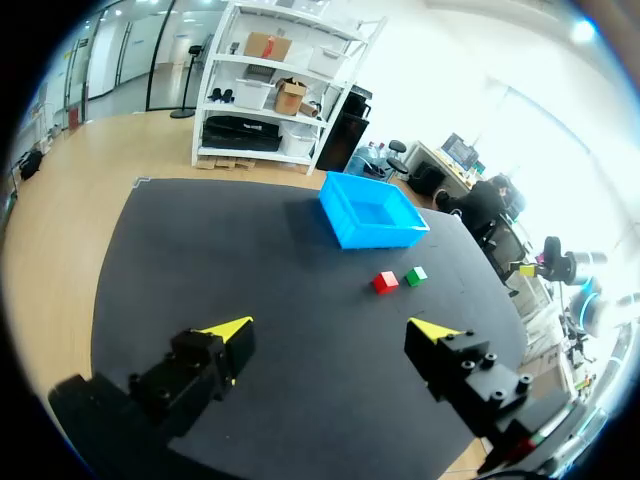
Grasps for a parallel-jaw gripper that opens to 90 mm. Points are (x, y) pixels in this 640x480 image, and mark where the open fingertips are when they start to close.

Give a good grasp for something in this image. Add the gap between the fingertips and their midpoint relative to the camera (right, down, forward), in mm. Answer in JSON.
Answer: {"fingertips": [[371, 271], [395, 297]], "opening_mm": 67, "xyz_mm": [99, 74, 374]}

